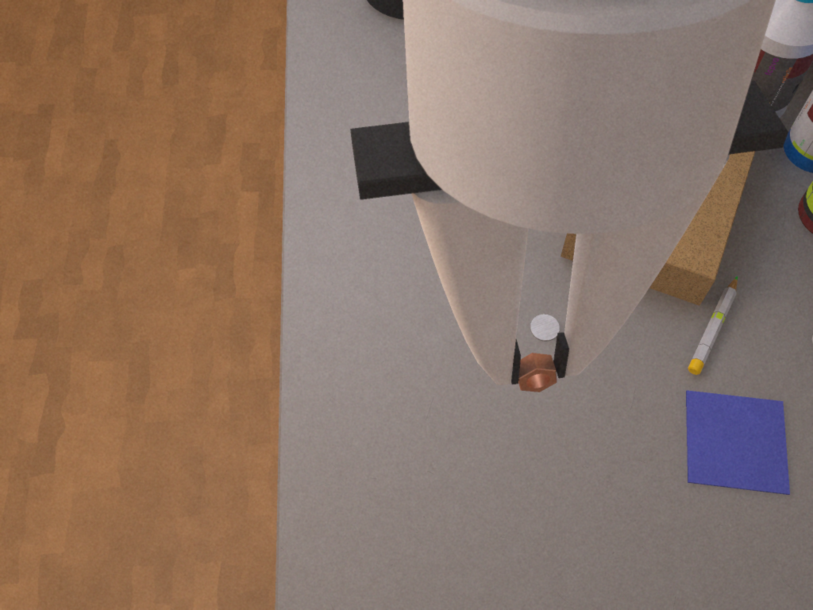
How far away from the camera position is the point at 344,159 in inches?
29.31

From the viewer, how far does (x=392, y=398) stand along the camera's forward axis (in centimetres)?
64.2

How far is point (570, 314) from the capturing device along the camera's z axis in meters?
0.276

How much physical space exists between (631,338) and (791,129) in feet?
0.784

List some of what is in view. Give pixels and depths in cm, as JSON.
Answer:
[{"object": "nut", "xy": [537, 372], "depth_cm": 29.1}, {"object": "tile", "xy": [736, 442], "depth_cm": 61.9}]

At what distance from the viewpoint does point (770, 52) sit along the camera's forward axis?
68.6 centimetres

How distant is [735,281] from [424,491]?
29.3cm

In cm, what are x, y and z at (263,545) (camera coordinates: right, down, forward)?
(-21.8, 36.5, 131.9)

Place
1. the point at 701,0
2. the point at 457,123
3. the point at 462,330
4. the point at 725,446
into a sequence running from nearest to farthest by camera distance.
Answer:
the point at 701,0 < the point at 457,123 < the point at 462,330 < the point at 725,446

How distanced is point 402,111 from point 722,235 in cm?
29.2

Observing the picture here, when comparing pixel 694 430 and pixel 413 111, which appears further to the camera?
pixel 694 430

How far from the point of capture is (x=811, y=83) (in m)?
0.775

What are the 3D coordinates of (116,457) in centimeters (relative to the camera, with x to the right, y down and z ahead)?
(-46.3, 24.4, 138.6)

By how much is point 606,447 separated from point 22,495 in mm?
1067

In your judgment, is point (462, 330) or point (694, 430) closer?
point (462, 330)

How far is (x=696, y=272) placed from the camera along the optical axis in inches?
25.17

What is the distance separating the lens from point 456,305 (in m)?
0.250

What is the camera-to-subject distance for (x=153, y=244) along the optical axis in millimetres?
1573
